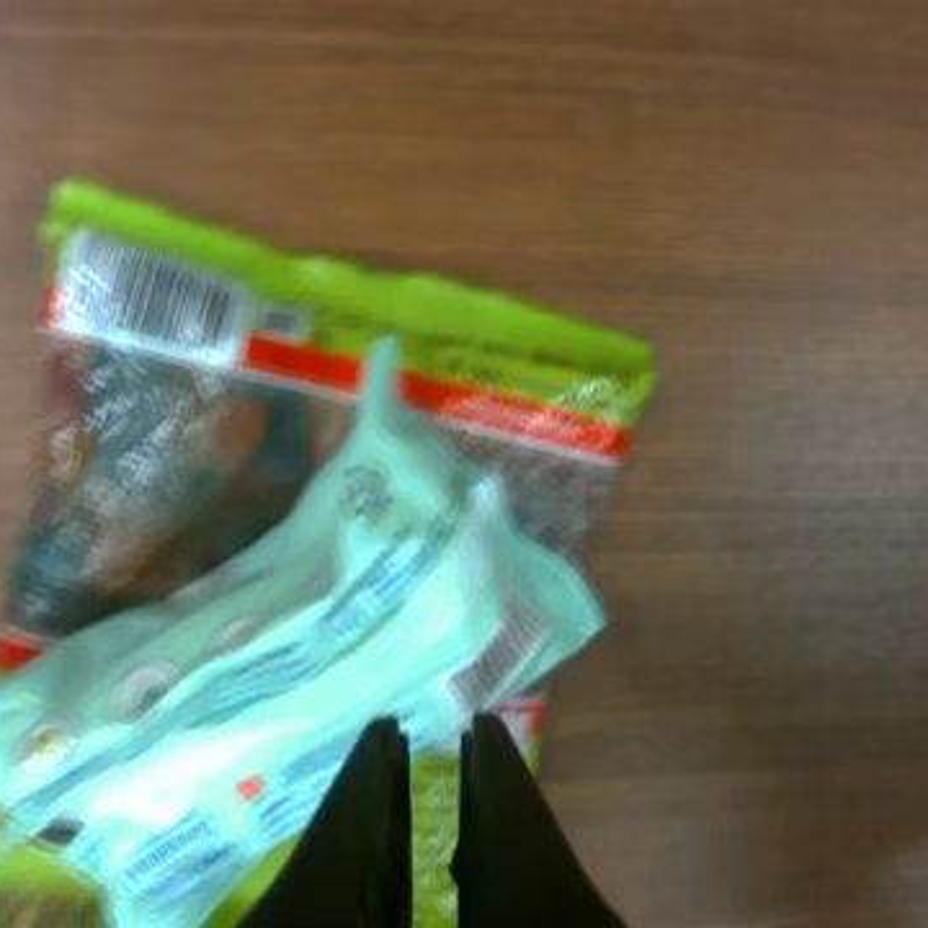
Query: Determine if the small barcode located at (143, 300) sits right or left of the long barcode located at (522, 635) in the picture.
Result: left
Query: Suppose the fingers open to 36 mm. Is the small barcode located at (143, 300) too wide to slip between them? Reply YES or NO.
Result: NO
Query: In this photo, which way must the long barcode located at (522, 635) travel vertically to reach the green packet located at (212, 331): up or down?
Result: up
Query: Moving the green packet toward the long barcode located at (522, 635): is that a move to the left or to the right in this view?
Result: right
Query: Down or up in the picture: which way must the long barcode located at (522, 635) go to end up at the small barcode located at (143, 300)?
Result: up
